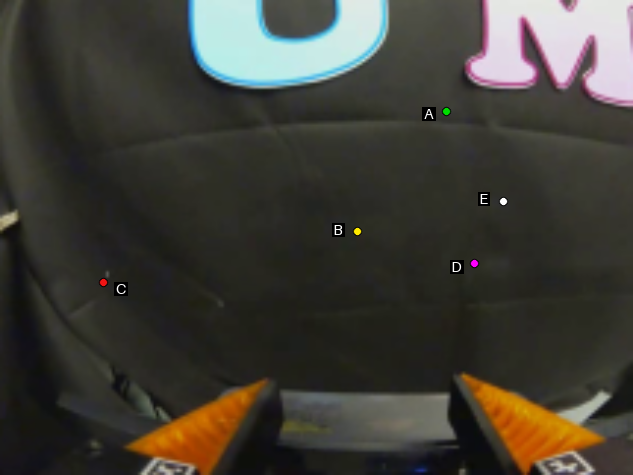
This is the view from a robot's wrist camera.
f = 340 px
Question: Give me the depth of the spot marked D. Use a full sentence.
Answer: Seen from the camera, the spot marked D lies at a depth of 53.9cm.

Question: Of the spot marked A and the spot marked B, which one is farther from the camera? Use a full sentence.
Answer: In terms of distance to the camera, between the spot marked B and the spot marked A the larger belongs to the spot marked B.

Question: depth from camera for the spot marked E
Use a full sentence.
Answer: In camera coordinates, the spot marked E has a depth of 48.5cm.

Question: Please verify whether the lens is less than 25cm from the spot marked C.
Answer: nope

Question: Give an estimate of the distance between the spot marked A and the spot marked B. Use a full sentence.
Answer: Measured in 3D, the distance from the spot marked A to the spot marked B is 24.5cm.

